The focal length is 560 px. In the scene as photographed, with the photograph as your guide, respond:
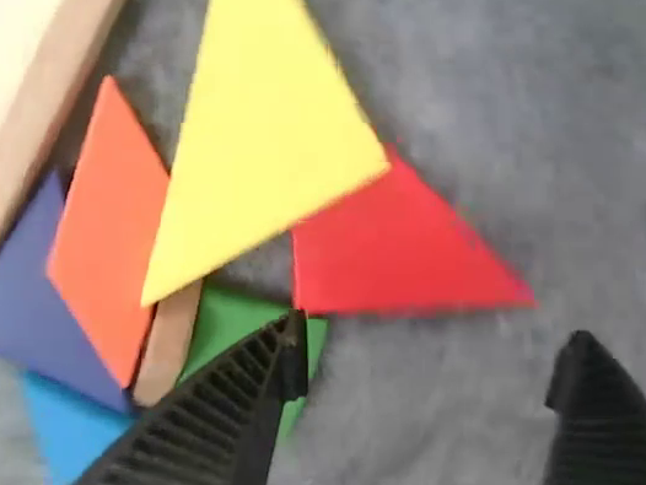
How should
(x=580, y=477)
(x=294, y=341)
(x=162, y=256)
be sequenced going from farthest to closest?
(x=162, y=256) > (x=294, y=341) > (x=580, y=477)

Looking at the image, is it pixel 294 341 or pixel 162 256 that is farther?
pixel 162 256

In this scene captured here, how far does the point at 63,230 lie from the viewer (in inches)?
5.37

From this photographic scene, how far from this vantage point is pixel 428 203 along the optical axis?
6.11 inches

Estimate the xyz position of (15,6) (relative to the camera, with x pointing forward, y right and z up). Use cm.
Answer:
(13.2, -7.2, 5.5)

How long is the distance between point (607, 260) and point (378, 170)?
0.252 ft

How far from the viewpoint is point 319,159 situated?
141 mm

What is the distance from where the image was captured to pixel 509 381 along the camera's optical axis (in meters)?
0.169

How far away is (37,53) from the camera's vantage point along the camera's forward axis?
0.436 feet

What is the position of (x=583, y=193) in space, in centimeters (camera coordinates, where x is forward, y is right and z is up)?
(16.0, 7.5, 1.4)

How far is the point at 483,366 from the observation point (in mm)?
167

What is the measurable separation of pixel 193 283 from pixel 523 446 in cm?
11.3

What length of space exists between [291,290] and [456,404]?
6.1 cm

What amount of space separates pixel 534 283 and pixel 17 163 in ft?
0.466

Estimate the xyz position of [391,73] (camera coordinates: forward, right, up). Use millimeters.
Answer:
(147, 18, 45)

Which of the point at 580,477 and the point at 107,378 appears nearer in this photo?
the point at 580,477

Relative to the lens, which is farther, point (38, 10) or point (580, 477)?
point (38, 10)

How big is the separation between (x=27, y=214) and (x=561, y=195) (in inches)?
5.63

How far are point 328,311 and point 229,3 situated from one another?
0.084 m

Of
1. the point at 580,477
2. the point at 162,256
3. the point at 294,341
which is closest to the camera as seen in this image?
the point at 580,477

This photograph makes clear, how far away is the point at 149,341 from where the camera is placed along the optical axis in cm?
14.5

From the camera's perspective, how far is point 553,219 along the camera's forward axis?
0.527 ft

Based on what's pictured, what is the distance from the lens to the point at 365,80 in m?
0.147
